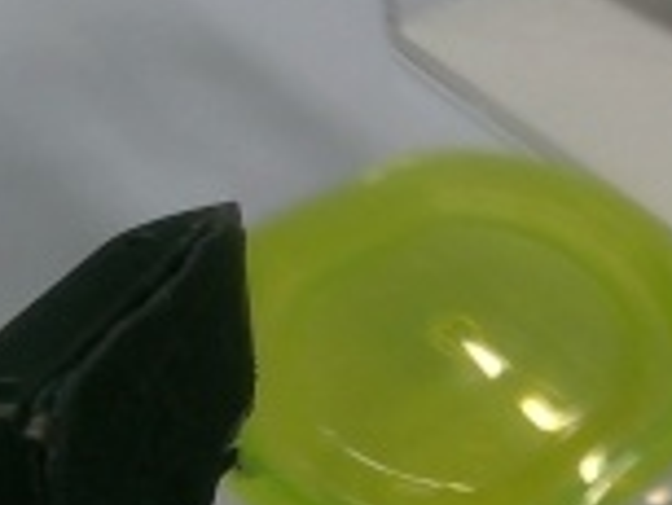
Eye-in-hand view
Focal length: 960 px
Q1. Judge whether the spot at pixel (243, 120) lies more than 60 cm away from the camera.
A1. no

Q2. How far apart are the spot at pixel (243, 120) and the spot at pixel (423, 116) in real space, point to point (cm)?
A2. 6

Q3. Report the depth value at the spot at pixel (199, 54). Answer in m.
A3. 0.39

